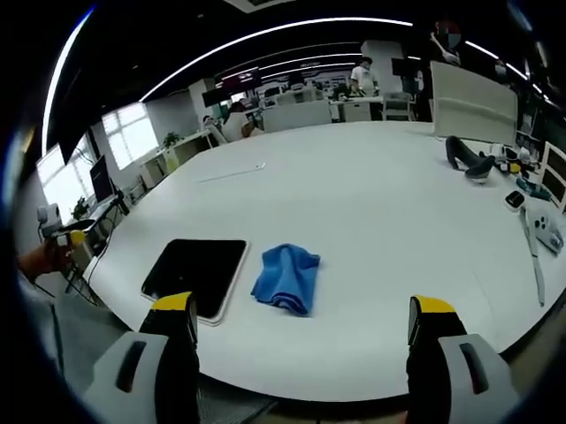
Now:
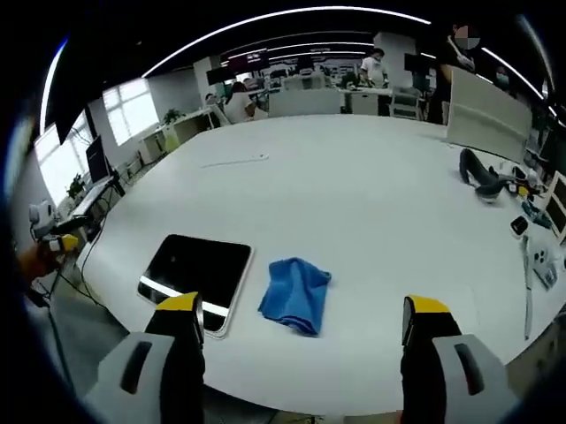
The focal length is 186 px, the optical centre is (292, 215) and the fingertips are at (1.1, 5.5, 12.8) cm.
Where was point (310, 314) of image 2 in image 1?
[300, 293]
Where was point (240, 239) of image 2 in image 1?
[236, 237]
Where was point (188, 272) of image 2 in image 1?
[188, 271]
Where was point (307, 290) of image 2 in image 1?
[297, 271]
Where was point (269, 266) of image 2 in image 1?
[262, 255]
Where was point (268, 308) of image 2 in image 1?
[260, 292]
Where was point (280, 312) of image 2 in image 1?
[272, 293]
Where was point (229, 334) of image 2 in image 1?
[224, 319]
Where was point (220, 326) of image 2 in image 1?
[215, 312]
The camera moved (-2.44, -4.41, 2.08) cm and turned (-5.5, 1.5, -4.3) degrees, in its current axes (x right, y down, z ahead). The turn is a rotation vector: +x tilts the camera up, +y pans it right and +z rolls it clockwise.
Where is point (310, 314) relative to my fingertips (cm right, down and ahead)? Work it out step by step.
Match in image 1: (300, 293)
Lens distortion: too large to triangulate
Depth: about 19.9 cm
Right of the camera: about 2.1 cm
Down from the camera: about 11.9 cm
From the fingertips = (right, down, depth) - fingertips = (2.1, 11.9, 19.9) - (1.1, 5.5, 12.8) = (1.0, 6.4, 7.1) cm
Is that point where the fingertips would close? no
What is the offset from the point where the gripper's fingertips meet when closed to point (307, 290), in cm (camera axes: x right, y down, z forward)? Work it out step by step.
Match in image 1: (297, 271)
Lens distortion: small
Corrected for the turn = (297, 271) rotated by (5.5, -1.5, 4.3) degrees = (289, 252)
Disparity in y = 252 - 290 = -38 px
Pixels from centre = 252 - 215 = 37 px
Depth = (focal length * move down - pixels from centre * move ahead) / disparity = (186 * (-4.41) - 37 * 2.08) / (-38) = (-820.26 - 76.96) / (-38) = -897.22 / (-38) = 23.6 cm
Right of the camera: about 2.0 cm
Down from the camera: about 10.1 cm
From the fingertips = (right, down, depth) - fingertips = (2.0, 10.1, 23.6) - (1.1, 5.5, 12.8) = (0.9, 4.6, 10.8) cm
Is that point where the fingertips would close? no
